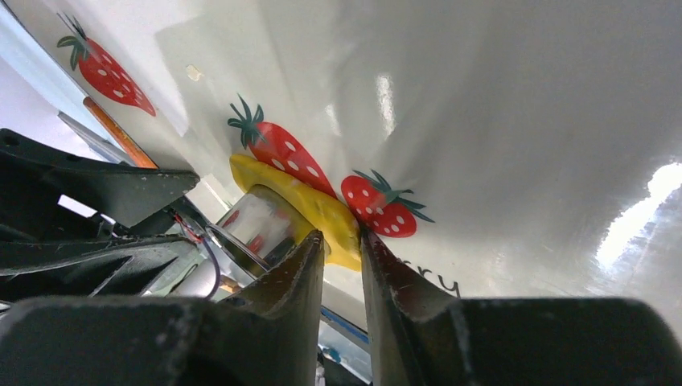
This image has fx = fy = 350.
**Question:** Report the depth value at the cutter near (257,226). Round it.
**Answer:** ~16 centimeters

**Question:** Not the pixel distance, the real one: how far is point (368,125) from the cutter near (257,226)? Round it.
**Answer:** ~8 centimeters

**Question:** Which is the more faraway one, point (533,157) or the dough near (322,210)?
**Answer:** The dough near (322,210)

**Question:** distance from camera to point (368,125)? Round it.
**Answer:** ~10 centimeters

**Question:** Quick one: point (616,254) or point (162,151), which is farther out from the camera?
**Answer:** Point (162,151)

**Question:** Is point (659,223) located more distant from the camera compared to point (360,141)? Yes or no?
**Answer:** No

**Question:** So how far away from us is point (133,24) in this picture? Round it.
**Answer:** ~14 centimeters

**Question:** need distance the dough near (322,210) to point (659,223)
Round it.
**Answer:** ~11 centimeters

